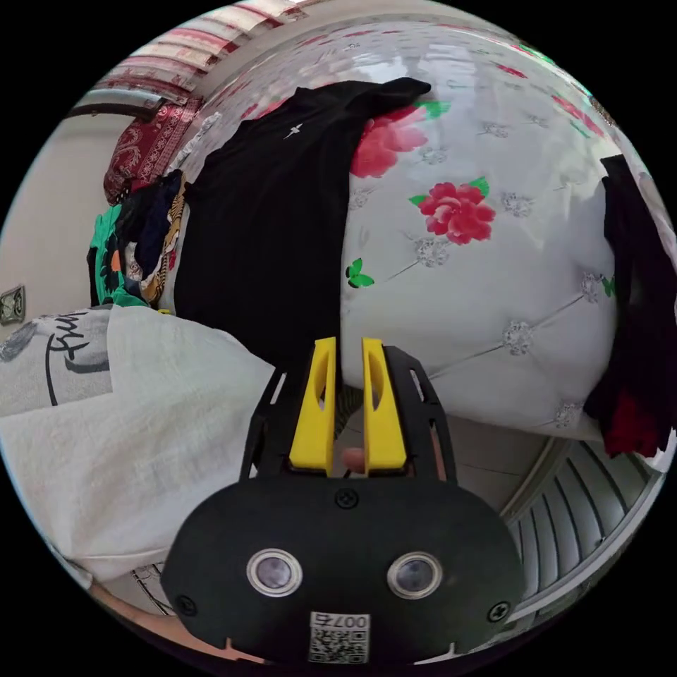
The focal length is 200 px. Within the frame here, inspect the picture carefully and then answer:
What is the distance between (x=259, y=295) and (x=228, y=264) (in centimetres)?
12.2

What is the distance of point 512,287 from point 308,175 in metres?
0.317

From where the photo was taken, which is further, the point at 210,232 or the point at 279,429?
the point at 210,232

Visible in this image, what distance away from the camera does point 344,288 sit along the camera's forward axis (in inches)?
9.43

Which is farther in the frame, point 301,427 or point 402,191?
point 402,191

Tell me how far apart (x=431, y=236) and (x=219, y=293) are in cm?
38.7

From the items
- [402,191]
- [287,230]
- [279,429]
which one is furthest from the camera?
[287,230]

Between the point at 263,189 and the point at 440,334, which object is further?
the point at 263,189

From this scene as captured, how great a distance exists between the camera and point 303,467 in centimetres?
5.9

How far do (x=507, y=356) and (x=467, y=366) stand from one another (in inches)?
1.78

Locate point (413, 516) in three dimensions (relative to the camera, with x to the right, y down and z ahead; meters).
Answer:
(0.020, 0.045, 0.038)

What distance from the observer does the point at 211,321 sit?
1.243 feet

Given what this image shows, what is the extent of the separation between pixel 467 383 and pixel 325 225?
0.268 meters

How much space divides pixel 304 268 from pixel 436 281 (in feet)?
0.571

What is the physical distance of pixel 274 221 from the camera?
0.919 feet

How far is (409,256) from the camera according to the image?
0.201 metres

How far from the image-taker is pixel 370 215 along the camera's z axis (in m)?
0.216

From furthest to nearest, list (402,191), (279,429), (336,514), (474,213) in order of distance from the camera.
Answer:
(402,191) → (474,213) → (279,429) → (336,514)

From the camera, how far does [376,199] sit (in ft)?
0.689

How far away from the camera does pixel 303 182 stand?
0.804 ft

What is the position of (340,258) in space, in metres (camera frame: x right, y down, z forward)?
(0.002, -0.114, 0.239)

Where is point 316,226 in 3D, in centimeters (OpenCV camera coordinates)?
(-3.2, -17.1, 24.9)

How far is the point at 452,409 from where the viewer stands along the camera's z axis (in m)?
0.204
